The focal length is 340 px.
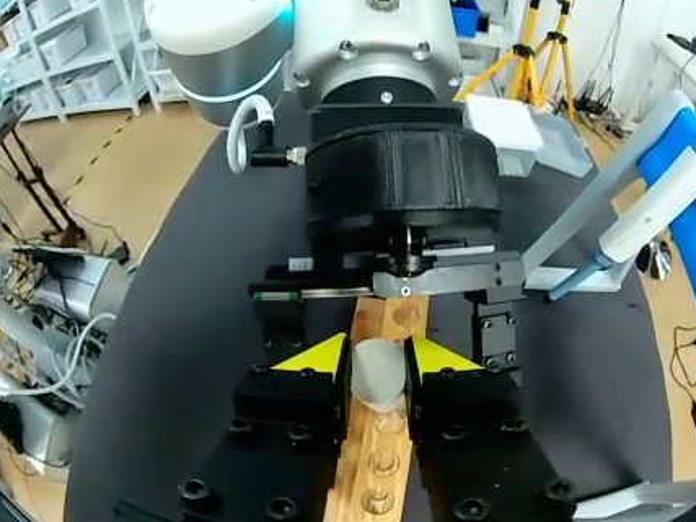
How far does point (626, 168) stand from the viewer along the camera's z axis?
0.20m

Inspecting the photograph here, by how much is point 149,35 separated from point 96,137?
0.85 meters

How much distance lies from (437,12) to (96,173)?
7.726ft

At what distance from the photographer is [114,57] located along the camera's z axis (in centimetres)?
166.5

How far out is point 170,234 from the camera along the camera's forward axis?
44.3 centimetres

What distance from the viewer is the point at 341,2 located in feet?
0.43

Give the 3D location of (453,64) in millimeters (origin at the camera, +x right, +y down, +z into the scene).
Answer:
(52, -96, 144)

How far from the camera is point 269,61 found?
0.711 ft

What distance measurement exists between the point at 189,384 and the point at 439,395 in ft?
1.05

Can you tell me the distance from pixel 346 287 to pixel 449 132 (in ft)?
0.31

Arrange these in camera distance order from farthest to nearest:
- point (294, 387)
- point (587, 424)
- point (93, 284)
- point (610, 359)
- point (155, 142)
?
1. point (155, 142)
2. point (93, 284)
3. point (610, 359)
4. point (587, 424)
5. point (294, 387)

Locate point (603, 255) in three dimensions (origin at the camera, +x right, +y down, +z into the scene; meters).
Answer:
(0.185, 0.002, 0.201)

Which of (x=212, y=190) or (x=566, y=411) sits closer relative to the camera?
(x=566, y=411)

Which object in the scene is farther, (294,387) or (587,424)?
(587,424)

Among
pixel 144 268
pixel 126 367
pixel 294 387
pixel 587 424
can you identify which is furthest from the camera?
pixel 144 268

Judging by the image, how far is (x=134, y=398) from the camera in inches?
12.36

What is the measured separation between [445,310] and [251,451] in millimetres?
317

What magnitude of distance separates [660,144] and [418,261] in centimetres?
23.2

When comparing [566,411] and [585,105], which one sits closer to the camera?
[566,411]

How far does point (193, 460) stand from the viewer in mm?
281

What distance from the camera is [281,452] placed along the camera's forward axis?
7.8 centimetres

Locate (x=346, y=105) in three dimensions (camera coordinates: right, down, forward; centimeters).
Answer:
(-0.2, -6.6, 13.7)

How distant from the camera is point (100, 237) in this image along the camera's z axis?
1.46m
